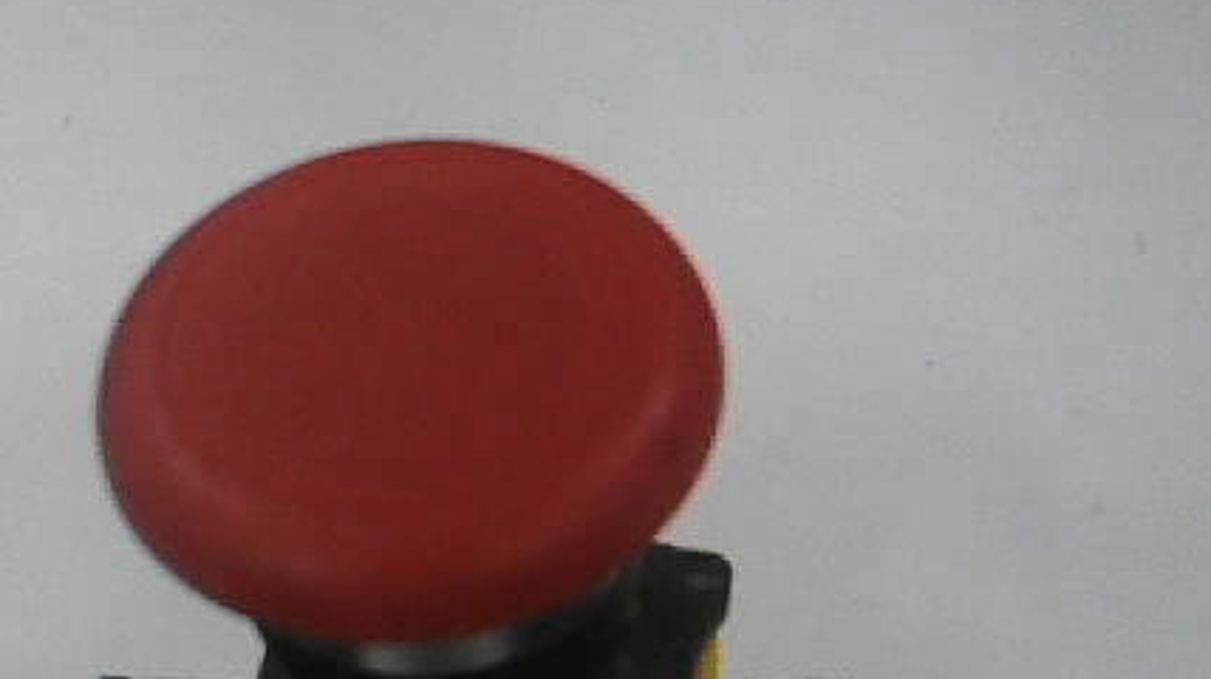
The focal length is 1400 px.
### Compared to 2cm, is the red button wider?
yes

### Could you estimate how far the red button is from the camera? Tell me briefly.
Roughly 8.1cm.

